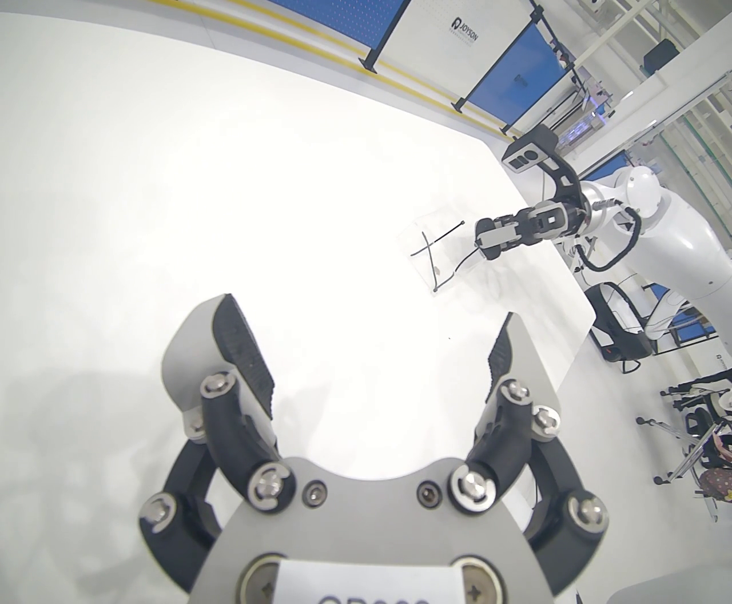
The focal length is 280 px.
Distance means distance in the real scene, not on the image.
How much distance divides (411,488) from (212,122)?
1.099 ft

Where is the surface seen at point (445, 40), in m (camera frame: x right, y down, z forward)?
(0.636, -2.287, 2.258)

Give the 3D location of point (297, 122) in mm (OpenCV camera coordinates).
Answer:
(-94, -226, 335)

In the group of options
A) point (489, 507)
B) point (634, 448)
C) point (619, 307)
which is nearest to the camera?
point (489, 507)

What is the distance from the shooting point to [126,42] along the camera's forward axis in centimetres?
23.7

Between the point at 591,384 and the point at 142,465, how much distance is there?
256.5 centimetres

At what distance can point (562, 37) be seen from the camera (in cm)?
359.4

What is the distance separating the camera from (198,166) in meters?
0.224

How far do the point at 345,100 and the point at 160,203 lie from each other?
364 mm

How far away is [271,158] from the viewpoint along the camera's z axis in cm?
27.8

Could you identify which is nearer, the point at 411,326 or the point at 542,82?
the point at 411,326

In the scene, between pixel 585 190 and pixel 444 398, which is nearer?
pixel 444 398

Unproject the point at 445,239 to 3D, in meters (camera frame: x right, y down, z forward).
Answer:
(0.109, -0.093, 0.409)

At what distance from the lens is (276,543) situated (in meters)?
0.049

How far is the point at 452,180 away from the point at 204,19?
1804mm

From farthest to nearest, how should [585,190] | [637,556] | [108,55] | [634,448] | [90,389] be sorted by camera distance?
[634,448], [637,556], [585,190], [108,55], [90,389]

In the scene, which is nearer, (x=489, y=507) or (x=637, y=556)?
(x=489, y=507)

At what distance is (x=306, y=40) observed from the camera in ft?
5.703

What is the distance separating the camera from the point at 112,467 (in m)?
0.124

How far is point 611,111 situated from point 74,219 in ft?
18.197

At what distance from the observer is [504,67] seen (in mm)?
2760

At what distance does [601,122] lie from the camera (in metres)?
3.615

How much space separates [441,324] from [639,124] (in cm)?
504.0
